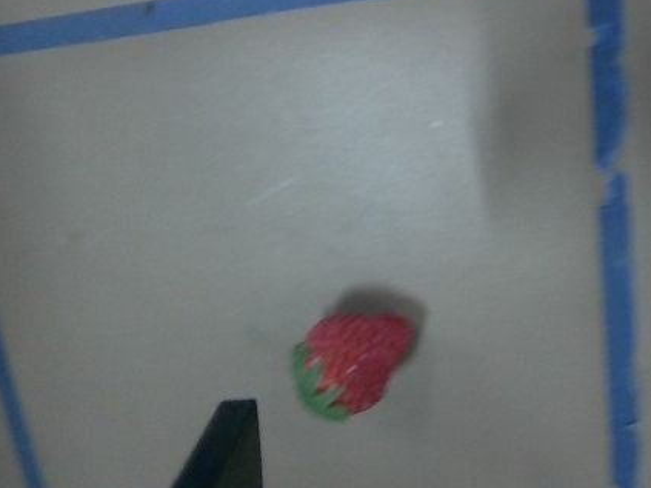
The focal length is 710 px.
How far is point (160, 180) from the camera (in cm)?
24.0
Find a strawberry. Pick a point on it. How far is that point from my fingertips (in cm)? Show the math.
Where the fingertips would meet: pixel (472, 414), depth ≈ 16.0 cm
Strawberry: pixel (345, 362), depth ≈ 22.4 cm
Ahead = object depth - fingertip depth = 22.4 - 16.0 = 6.4 cm
Right of the fingertips ≈ -3.5 cm
Down from the fingertips ≈ 0.6 cm
Total distance = √(ahead² + right² + down²) = √(6.4² + (-3.5)² + 0.6²) = 7.3 cm
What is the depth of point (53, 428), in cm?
28.4
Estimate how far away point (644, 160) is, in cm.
20.3
